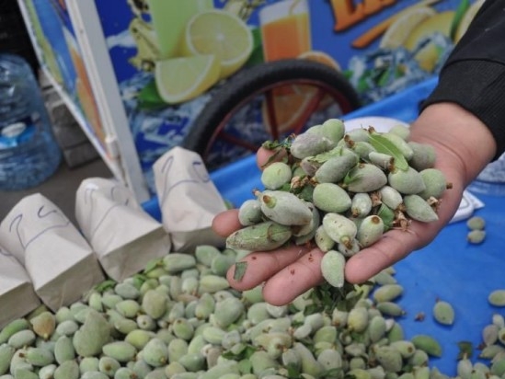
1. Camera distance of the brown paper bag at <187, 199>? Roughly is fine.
115 cm
